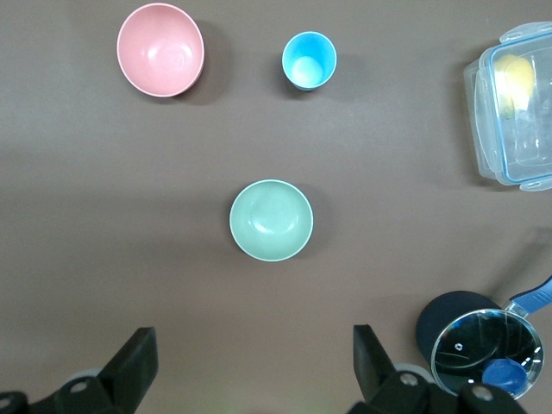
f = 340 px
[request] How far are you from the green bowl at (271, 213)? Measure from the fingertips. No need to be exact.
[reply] 42 centimetres
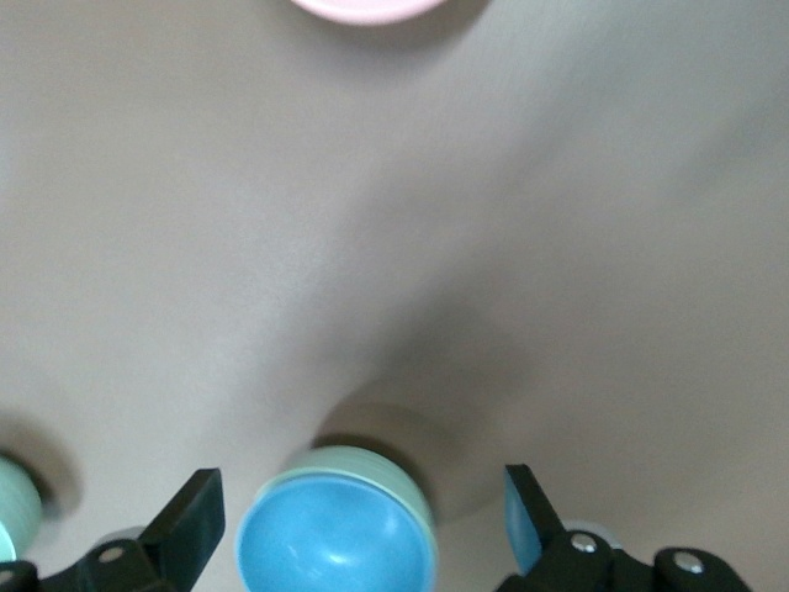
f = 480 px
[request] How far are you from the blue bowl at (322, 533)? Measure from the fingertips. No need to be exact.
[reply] 18 centimetres
